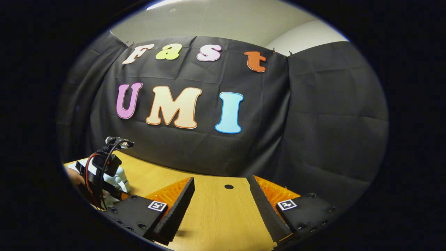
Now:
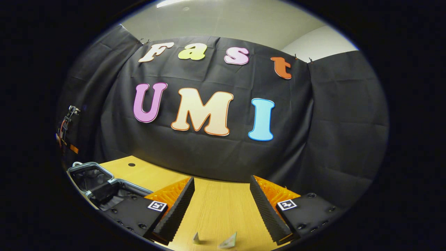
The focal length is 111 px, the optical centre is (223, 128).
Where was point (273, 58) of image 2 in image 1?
[246, 52]
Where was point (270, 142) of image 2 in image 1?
[238, 135]
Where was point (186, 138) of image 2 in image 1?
[159, 132]
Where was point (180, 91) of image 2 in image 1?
[154, 89]
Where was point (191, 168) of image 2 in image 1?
[164, 160]
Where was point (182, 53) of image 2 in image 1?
[159, 54]
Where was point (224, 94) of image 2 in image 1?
[193, 90]
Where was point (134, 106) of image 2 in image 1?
[116, 105]
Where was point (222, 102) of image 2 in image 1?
[190, 97]
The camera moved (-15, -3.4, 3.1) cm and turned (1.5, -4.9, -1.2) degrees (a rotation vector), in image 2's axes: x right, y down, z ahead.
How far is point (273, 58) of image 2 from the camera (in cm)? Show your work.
Match in image 1: (246, 52)
Lens distortion: too large to triangulate
Estimated depth: about 75.0 cm
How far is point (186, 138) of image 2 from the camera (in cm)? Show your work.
Match in image 1: (159, 132)
Lens distortion: too large to triangulate
Estimated depth: about 67.5 cm
